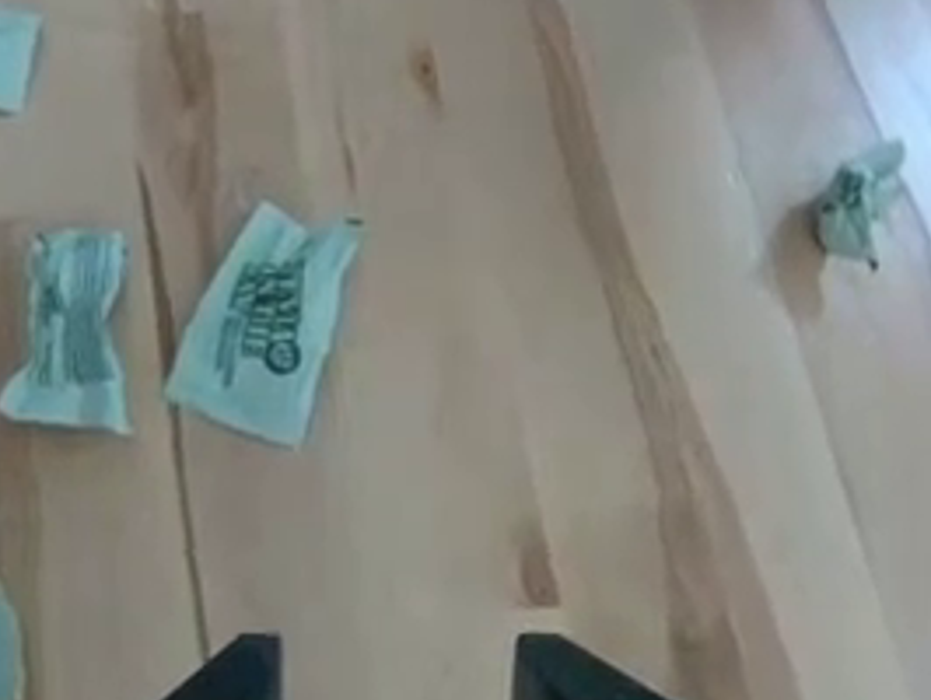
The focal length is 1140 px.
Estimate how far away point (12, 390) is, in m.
0.253
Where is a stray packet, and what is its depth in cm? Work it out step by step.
Location: (264, 327)
Edges: (204, 294), (333, 338)
Size in pixels = √((333 − 204)² + (338 − 294)²) = 136 px
Real size ≈ 3.3 cm
Distance = focal length × real size ÷ size in pixels = 1140 × 3.3 ÷ 136 = 27.7 cm
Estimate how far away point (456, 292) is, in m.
0.296
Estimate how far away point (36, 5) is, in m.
0.299
